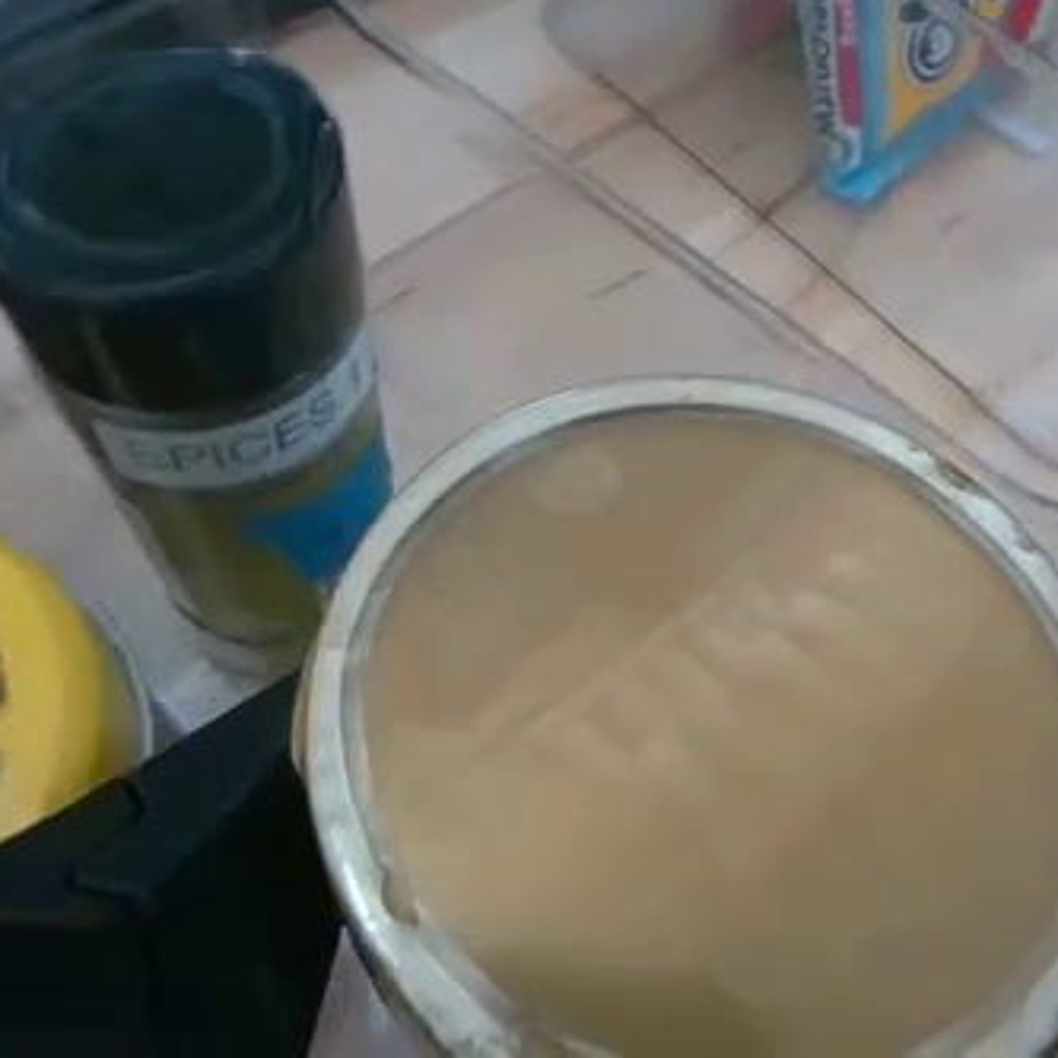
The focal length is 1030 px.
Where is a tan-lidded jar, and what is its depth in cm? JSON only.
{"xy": [716, 710], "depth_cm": 7.6}
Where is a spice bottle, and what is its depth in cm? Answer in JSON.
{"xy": [192, 297], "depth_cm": 11.1}
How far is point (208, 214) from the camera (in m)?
0.115
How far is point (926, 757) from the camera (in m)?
0.074
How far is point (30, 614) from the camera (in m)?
0.084
